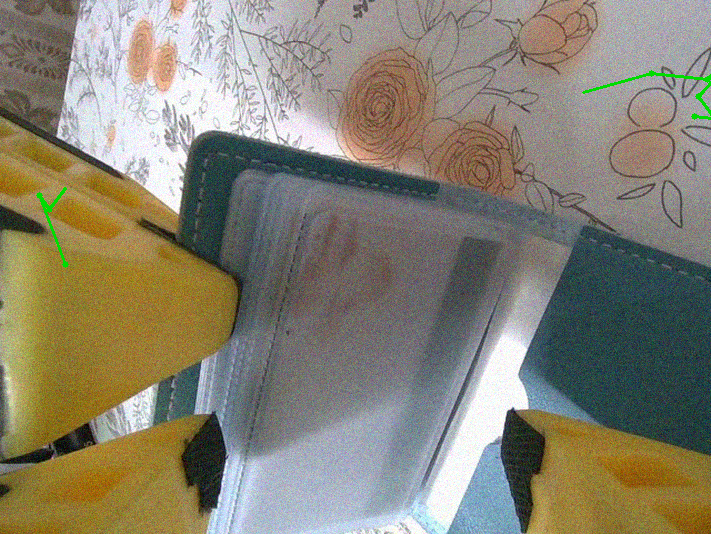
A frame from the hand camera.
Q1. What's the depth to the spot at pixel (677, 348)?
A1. 9.0cm.

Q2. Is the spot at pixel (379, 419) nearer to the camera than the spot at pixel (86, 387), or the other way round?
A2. The spot at pixel (86, 387).

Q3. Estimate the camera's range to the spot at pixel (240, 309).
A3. 8.6cm.

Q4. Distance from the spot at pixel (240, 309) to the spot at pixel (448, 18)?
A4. 10.8cm.

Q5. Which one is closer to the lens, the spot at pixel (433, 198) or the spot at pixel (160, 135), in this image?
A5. The spot at pixel (433, 198).

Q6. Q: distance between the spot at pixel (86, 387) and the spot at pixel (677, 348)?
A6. 11.1cm.

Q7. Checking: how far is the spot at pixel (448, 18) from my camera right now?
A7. 13.1cm.

